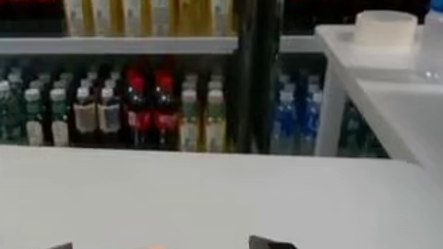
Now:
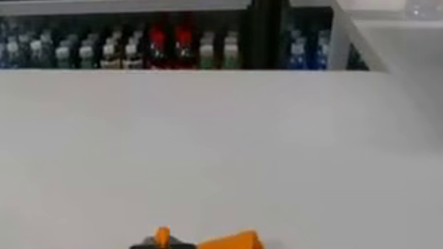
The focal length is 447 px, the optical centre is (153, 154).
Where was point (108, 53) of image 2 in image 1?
[82, 96]
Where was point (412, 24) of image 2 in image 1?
[427, 89]
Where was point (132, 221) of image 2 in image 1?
out of view
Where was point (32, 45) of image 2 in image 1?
[0, 85]
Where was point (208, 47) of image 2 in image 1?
[190, 93]
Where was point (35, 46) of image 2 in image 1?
[2, 87]
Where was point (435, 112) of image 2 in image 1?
out of view
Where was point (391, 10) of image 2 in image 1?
[397, 68]
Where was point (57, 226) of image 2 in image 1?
out of view
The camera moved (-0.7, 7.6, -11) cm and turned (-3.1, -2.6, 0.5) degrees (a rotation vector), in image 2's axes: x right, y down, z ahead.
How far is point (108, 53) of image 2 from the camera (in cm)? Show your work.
Match in image 1: (82, 96)
Lens distortion: small
Without the rotation = (82, 96) rotated by (3.1, 2.6, -0.5) degrees = (102, 72)
Disparity in y = 72 - 53 = 19 px
Pixels from centre = 72 - 154 = -82 px
Depth = (focal length · move down - pixels from centre · move ahead) / disparity = (447 · 7.6 - (-82) · (-11)) / 19 = (3397.2 - 902) / 19 = 2495.2 / 19 = 131.3 cm
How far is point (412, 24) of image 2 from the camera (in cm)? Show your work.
Match in image 1: (427, 89)
Lens distortion: small
Without the rotation = (427, 89) rotated by (3.1, 2.6, -0.5) degrees = (458, 59)
Disparity in x = 458 - 412 = 46 px
Pixels from centre = 458 - 153 = 305 px
Depth = (focal length · move right - pixels from centre · move ahead) / disparity = (447 · (-0.7) - 305 · (-11)) / 46 = (-312.9 - (-3355)) / 46 = 3042.1 / 46 = 66.1 cm
